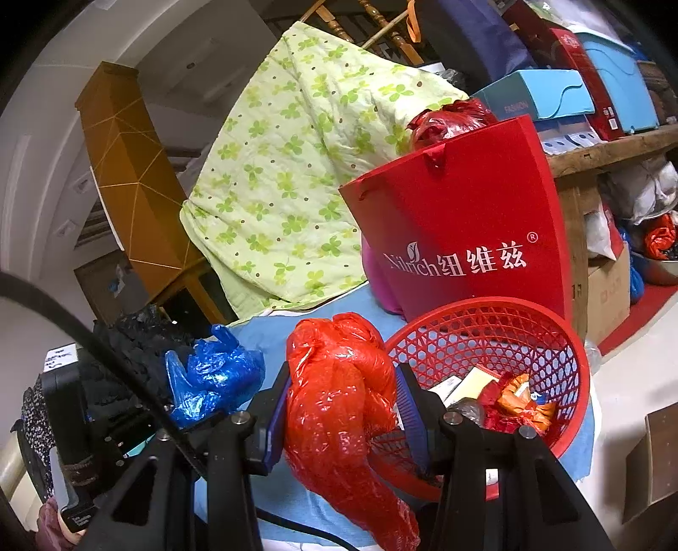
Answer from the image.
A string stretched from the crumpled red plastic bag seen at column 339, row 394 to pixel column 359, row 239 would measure 1062 mm.
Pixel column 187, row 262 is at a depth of 1211 mm.
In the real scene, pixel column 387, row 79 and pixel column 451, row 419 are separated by 890 mm, point to point.
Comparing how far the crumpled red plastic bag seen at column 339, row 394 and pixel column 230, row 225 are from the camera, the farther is pixel column 230, row 225.
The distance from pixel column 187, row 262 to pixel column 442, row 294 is 1303 mm.
